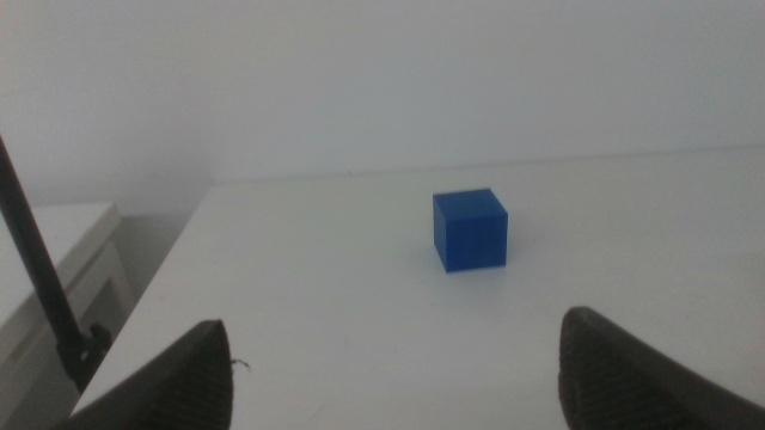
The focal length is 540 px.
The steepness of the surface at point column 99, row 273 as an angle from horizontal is 86°.
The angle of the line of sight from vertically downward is 63°.
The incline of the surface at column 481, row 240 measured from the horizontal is 84°.
